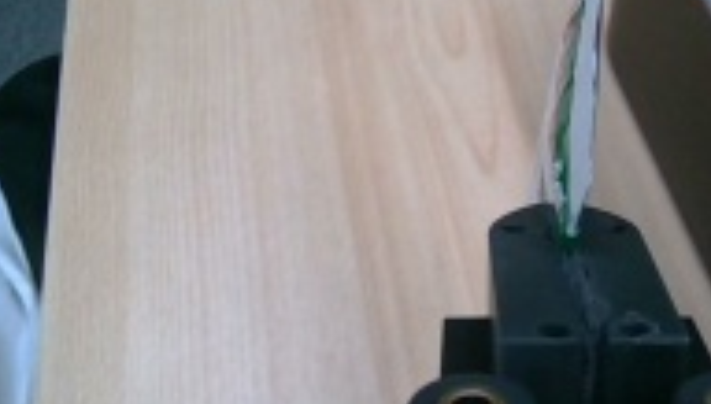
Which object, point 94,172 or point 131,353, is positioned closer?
point 131,353

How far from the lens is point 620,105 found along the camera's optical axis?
24.0 centimetres

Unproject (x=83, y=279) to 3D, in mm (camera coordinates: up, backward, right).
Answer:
(-21, -227, -70)

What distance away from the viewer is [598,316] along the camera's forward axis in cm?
8.0

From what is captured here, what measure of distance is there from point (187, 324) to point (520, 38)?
13.7 cm

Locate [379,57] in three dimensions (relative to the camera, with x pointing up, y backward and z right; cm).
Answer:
(4.7, -26.4, 0.9)

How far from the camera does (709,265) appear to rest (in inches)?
7.82

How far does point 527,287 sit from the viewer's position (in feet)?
0.287

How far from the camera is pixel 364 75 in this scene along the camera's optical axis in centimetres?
26.0

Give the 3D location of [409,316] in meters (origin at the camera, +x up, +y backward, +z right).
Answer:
(-0.029, -0.207, 0.014)

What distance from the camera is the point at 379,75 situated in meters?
0.259

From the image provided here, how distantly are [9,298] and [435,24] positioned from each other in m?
0.153

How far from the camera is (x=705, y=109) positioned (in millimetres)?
184

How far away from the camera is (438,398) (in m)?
0.070

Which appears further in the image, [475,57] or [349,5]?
[349,5]

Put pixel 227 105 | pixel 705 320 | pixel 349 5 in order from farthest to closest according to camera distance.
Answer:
pixel 349 5
pixel 227 105
pixel 705 320

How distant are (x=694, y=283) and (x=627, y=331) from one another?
0.140 m

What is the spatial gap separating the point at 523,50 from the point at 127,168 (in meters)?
0.127

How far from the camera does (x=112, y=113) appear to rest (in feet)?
0.861

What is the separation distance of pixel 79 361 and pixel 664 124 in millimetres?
164

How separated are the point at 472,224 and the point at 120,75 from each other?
4.95 inches

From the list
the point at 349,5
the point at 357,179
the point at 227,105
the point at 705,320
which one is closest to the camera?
the point at 705,320
